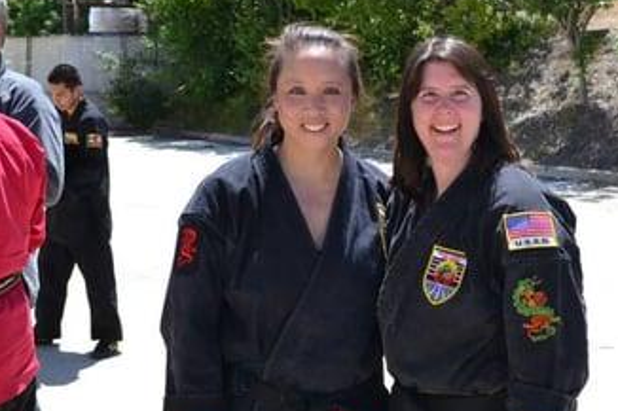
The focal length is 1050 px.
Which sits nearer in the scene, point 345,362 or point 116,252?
point 345,362

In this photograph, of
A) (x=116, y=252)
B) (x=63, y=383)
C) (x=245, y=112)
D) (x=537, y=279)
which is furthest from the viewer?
(x=245, y=112)

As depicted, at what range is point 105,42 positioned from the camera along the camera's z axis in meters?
28.8

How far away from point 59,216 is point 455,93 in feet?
14.2

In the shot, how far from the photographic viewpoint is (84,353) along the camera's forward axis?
6398 millimetres

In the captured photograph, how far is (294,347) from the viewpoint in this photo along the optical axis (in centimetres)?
233

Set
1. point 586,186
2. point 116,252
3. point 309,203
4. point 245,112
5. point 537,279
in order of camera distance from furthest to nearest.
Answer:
point 245,112 → point 586,186 → point 116,252 → point 309,203 → point 537,279

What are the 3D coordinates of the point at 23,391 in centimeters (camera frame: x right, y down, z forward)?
(-82, 54, 315)

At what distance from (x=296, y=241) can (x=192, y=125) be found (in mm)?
24361

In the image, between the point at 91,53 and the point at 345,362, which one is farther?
the point at 91,53

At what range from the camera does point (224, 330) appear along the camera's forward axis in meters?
2.40

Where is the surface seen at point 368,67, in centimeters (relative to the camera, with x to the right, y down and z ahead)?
(121, -282, 2126)

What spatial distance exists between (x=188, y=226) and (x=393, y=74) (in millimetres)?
18267

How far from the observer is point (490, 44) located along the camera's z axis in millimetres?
19819

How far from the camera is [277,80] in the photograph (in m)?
2.51

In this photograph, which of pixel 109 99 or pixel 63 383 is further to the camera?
pixel 109 99

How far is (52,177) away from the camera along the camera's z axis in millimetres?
3948

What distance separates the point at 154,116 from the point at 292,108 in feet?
81.1

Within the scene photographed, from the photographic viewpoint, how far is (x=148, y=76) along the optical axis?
2718 cm

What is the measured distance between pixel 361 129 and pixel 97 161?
110 inches

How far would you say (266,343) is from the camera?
93.5 inches

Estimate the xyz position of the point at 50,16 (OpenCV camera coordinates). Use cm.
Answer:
(-1040, -764, 4266)

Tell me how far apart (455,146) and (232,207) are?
1.70 feet
